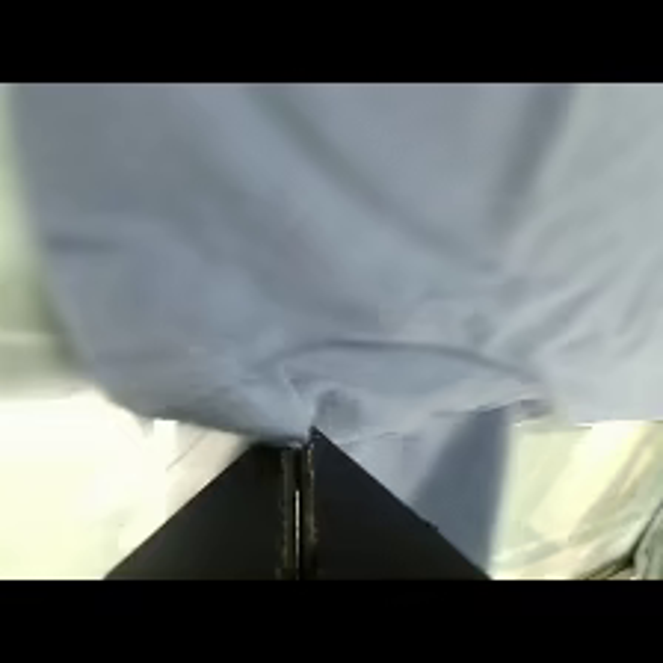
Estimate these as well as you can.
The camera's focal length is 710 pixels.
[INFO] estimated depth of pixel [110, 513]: 183 millimeters
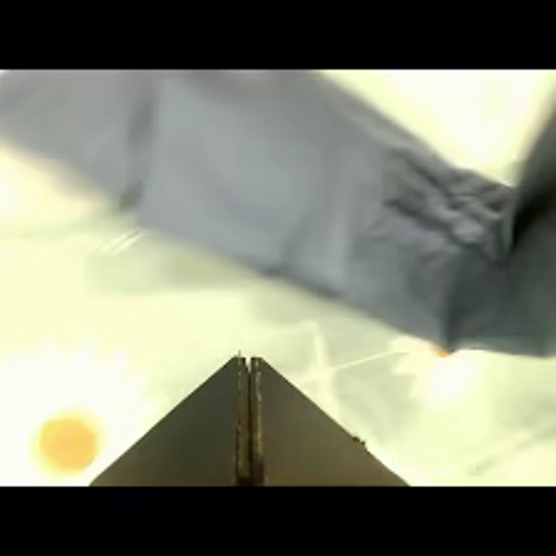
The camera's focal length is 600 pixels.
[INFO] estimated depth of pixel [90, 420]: 341 millimeters
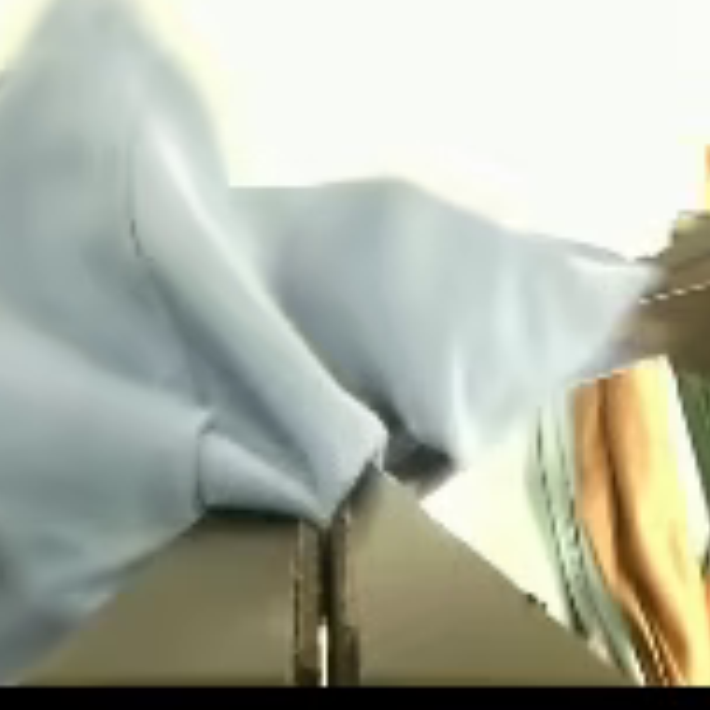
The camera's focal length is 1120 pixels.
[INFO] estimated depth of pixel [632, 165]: 1080 millimeters
